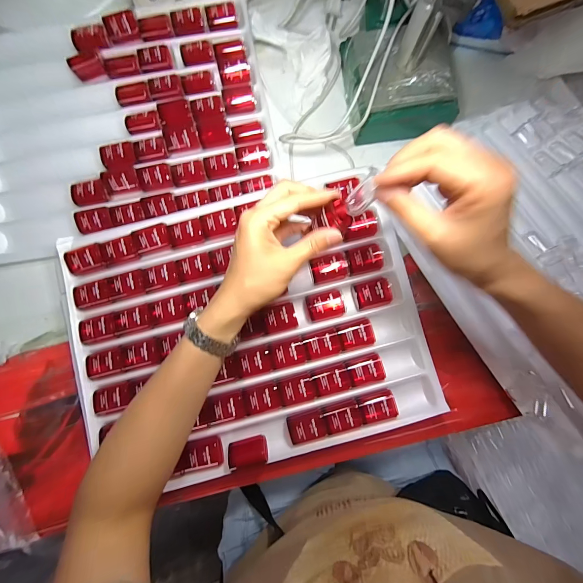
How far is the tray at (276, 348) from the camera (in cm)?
33.9
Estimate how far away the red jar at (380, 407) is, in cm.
33.6
